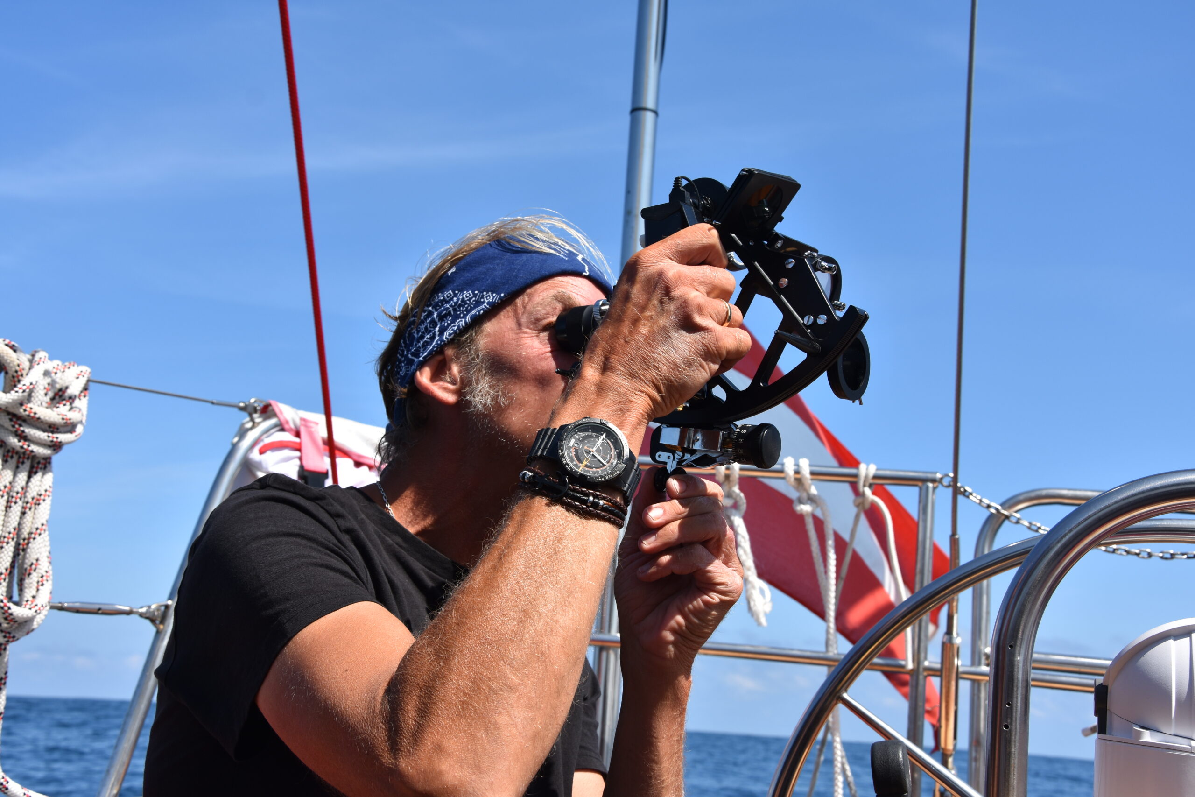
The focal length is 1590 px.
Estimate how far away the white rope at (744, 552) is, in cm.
245.0
